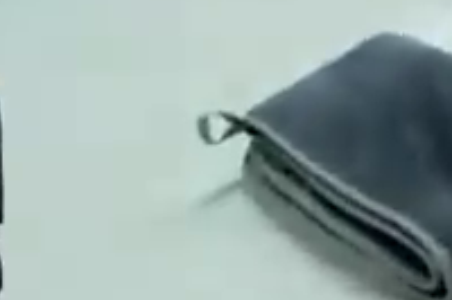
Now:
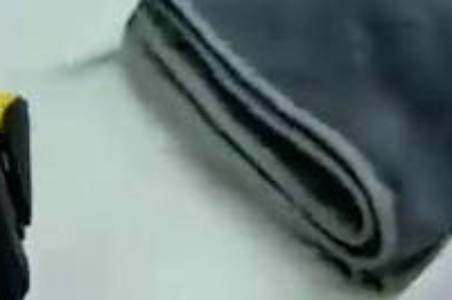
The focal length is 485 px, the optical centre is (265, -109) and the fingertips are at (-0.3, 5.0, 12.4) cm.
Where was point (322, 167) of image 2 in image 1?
[398, 241]
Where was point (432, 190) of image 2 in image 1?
out of view
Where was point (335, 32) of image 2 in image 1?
[400, 137]
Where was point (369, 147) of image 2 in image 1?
[429, 220]
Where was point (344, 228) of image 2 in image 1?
[422, 280]
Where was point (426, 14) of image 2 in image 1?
out of view
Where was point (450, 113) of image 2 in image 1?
out of view
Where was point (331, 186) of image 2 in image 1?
[406, 253]
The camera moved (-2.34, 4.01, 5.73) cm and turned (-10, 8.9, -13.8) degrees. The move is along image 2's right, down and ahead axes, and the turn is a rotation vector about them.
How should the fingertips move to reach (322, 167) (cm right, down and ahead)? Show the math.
Same point in image 1: (398, 241)
Lens distortion: too large to triangulate
Depth ≈ 15.5 cm
Right of the camera ≈ 2.1 cm
Down from the camera ≈ 10.1 cm
From the fingertips = (right, down, depth) - fingertips = (2.1, 10.1, 15.5) - (-0.3, 5.0, 12.4) = (2.4, 5.1, 3.1) cm
Between the fingers? no
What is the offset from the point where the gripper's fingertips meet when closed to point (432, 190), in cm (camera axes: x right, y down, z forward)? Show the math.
Same point in image 1: out of view, so can't triangulate
Depth ≈ 14.2 cm
Right of the camera ≈ 6.0 cm
Down from the camera ≈ 10.8 cm
From the fingertips = (right, down, depth) - fingertips = (6.0, 10.8, 14.2) - (-0.3, 5.0, 12.4) = (6.3, 5.8, 1.8) cm
Between the fingers? no
